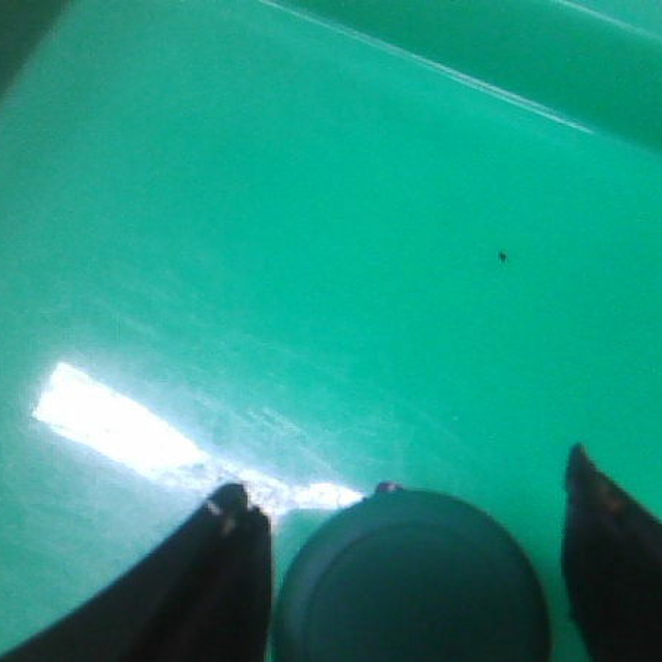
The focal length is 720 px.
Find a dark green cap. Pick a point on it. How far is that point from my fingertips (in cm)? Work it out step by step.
Where the fingertips would meet: at (417, 532), depth ≈ 11.7 cm
Dark green cap: at (410, 601), depth ≈ 10.2 cm
Ahead = object depth − fingertip depth = 10.2 − 11.7 = -1.5 cm
Right of the fingertips ≈ -0.1 cm
Down from the fingertips ≈ 0.6 cm
Straight-line distance = √(ahead² + right² + down²) = √((-1.5)² + (-0.1)² + 0.6²) = 1.6 cm
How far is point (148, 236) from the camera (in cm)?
19.7
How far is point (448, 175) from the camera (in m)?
0.21
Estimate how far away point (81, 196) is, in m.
0.20
